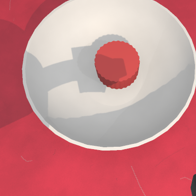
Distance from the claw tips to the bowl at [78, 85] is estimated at 17 cm.
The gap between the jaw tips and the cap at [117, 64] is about 16 cm.
